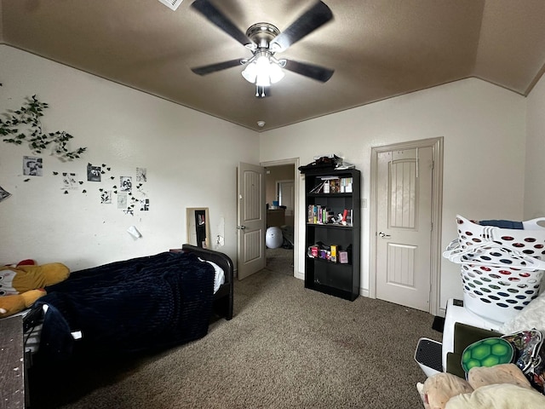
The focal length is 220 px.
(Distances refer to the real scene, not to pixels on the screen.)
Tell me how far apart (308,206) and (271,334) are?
1812mm

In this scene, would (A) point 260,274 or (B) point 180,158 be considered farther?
(A) point 260,274

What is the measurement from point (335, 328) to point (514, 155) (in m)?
2.44

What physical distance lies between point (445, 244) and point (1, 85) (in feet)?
14.9

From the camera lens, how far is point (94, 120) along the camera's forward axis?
2.37 meters

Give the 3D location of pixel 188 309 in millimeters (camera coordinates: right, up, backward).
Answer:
(-768, -963, -2041)

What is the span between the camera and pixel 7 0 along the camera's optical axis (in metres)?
1.47

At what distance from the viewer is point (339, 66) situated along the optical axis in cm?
216

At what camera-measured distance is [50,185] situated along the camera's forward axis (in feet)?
6.99

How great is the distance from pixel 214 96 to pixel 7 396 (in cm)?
292

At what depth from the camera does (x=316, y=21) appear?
4.31 feet

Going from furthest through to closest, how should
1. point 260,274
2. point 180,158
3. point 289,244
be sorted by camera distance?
point 289,244 → point 260,274 → point 180,158

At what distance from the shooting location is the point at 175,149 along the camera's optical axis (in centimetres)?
306

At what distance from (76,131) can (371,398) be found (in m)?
3.44

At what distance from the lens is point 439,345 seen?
179cm

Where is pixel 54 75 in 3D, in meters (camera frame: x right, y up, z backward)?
(-2.07, 1.23, -2.12)

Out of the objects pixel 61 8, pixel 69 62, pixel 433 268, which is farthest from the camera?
pixel 433 268

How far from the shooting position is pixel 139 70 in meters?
2.27

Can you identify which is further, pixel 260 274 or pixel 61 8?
pixel 260 274

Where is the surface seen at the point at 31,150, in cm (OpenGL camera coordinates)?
(-220, 49, -204)

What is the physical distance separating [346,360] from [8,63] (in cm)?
382

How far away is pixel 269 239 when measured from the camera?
5922mm

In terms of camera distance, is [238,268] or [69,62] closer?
[69,62]
